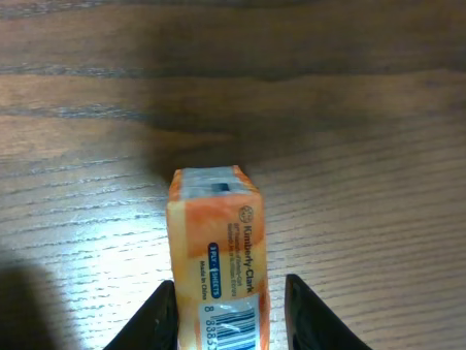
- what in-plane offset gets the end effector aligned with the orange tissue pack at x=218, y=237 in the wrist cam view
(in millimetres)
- 1 mm left, 25 mm up.
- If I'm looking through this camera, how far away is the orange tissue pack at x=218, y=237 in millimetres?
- 83 mm.
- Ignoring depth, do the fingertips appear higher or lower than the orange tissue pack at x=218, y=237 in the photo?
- Lower.
